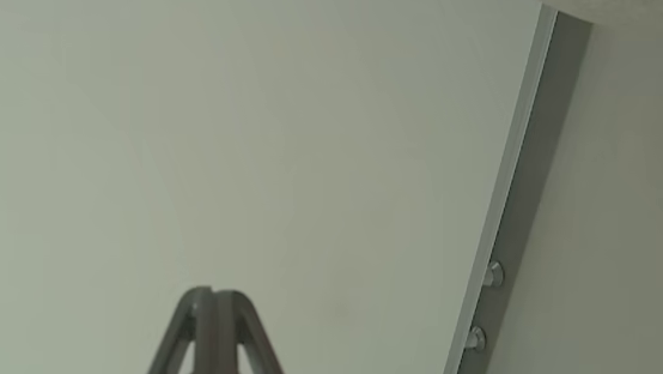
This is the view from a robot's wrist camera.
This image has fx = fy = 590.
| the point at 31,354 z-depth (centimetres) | 66.0 |
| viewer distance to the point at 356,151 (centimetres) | 69.6 |
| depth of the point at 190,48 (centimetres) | 60.4 |
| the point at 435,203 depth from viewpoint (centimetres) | 74.9 |
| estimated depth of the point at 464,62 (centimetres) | 69.4 |
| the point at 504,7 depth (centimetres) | 68.3 |
